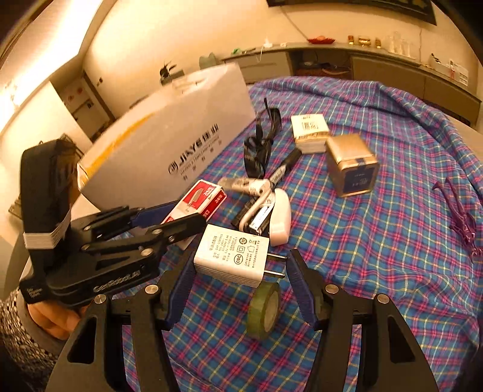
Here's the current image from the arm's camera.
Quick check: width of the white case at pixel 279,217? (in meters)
0.021 m
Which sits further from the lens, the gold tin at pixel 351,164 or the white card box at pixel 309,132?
The white card box
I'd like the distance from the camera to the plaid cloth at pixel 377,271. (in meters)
0.118 m
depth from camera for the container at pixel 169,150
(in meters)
0.223 m
